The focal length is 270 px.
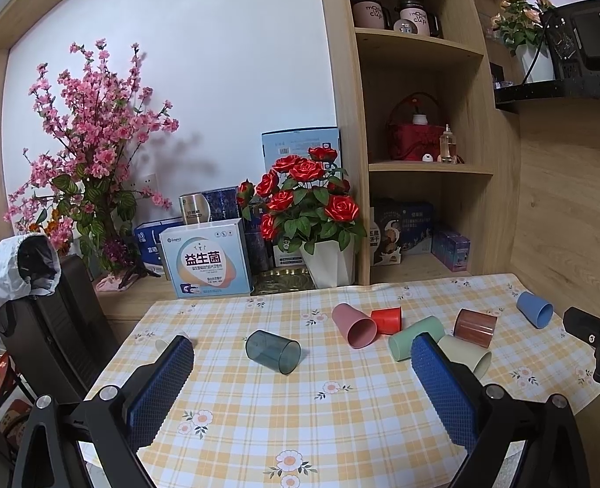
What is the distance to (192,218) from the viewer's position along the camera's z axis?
2.931 ft

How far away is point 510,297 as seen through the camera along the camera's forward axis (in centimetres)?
61.0

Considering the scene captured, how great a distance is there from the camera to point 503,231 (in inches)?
27.46

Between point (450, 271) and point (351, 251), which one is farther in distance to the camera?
point (450, 271)

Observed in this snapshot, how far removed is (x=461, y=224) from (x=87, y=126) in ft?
4.603

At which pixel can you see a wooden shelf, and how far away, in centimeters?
(425, 169), 64.1 centimeters

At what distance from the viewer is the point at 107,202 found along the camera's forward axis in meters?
0.907

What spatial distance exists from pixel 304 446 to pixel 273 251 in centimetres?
74.6

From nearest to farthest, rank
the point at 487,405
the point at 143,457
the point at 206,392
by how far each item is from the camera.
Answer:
the point at 487,405
the point at 143,457
the point at 206,392

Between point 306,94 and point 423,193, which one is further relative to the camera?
point 423,193

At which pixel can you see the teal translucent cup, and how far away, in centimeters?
(273,351), 46.7 centimeters

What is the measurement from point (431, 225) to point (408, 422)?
2.691ft

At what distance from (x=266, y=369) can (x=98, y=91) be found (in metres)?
1.082

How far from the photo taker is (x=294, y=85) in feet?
2.957

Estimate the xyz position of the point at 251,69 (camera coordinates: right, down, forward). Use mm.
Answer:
(-185, -679, 877)

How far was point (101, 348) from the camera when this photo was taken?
0.693 meters

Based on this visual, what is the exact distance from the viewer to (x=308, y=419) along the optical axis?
0.375m

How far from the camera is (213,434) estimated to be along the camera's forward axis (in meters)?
0.344

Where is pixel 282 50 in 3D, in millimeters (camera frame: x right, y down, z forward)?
(-69, -750, 850)
